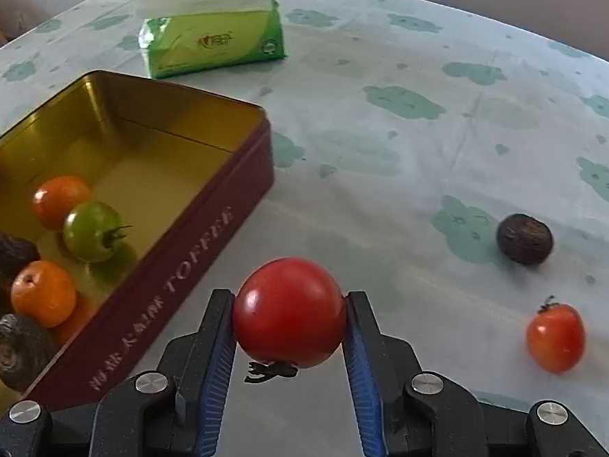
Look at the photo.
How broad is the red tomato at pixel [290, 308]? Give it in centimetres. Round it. 3
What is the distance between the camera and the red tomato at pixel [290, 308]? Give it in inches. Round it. 4
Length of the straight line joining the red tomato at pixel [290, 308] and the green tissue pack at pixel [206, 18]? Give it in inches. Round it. 13
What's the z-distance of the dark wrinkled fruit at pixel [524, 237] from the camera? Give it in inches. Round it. 8
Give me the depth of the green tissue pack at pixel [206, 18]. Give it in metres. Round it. 0.37
